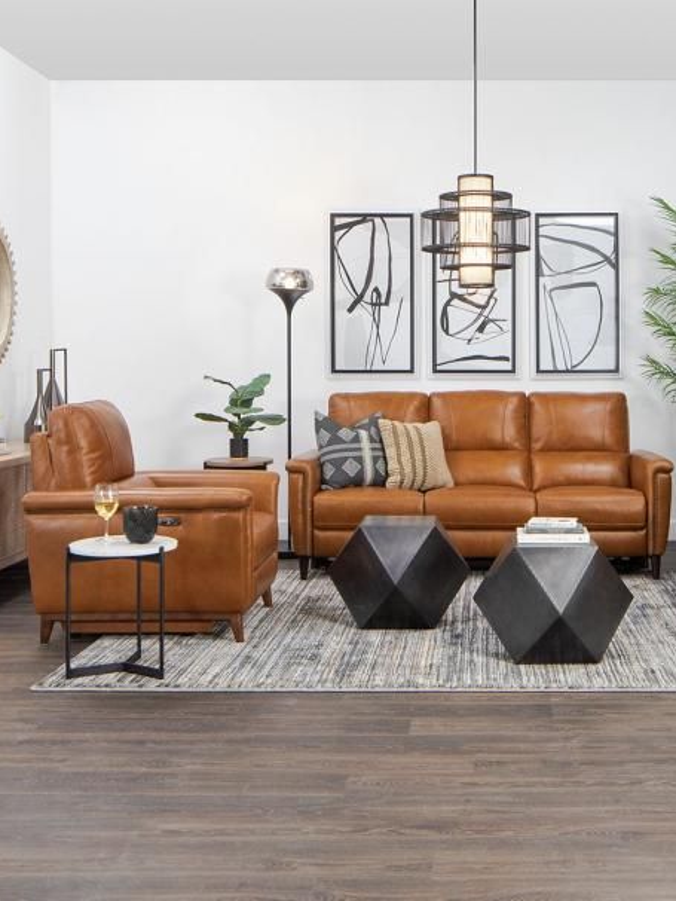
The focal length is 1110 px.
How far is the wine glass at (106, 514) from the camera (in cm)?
393.2
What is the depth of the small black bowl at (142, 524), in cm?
389.6
